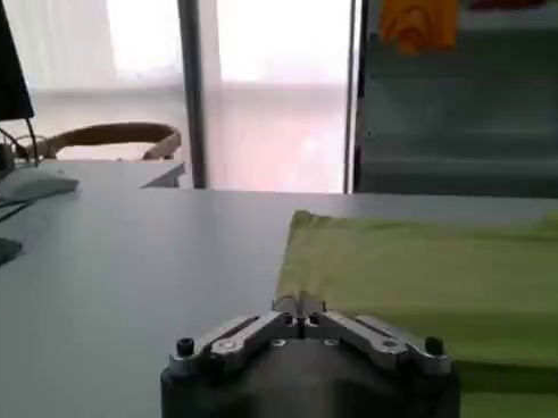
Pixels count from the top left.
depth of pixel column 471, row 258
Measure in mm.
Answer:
346 mm
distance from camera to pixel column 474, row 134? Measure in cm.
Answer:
133.5 cm
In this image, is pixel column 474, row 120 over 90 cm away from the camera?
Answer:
yes
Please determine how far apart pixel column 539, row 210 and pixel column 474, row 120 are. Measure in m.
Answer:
0.981 m
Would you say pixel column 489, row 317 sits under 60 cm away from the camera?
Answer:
yes
